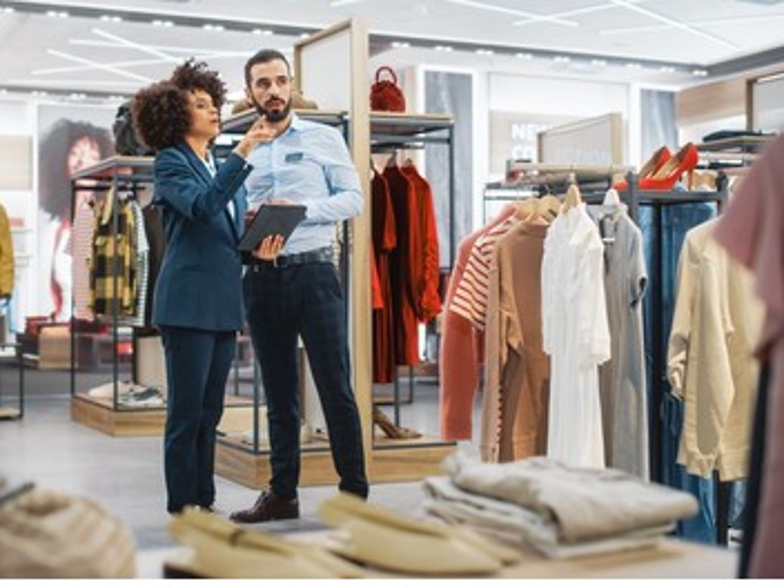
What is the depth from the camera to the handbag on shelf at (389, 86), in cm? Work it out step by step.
Edges: (387, 66), (387, 112)
Real size across the view ≈ 21.0 cm
Size in the image = 112 - 66 = 46 px
Focal length ≈ 1250 px
Distance from the camera = focal length * real size / size in the image = 1250 * 21.0 / 46 = 570.7 cm
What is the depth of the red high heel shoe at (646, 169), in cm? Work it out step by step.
Edges: (617, 190), (670, 151)
Real size across the view ≈ 22.8 cm
Size in the image = sqrt((670 - 617)^2 + (190 - 151)^2) = 66 px
Distance from the camera = focal length * real size / size in the image = 1250 * 22.8 / 66 = 431.8 cm
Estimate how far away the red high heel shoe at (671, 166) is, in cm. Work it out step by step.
Edges: (640, 189), (694, 144)
Real size across the view ≈ 22.9 cm
Size in the image = sqrt((694 - 640)^2 + (189 - 144)^2) = 70 px
Distance from the camera = focal length * real size / size in the image = 1250 * 22.9 / 70 = 408.9 cm
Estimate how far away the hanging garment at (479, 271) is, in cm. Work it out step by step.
Edges: (512, 213), (477, 329)
Real size across the view ≈ 37.5 cm
Size in the image = sqrt((512 - 477)^2 + (329 - 213)^2) = 121 px
Distance from the camera = focal length * real size / size in the image = 1250 * 37.5 / 121 = 387.4 cm
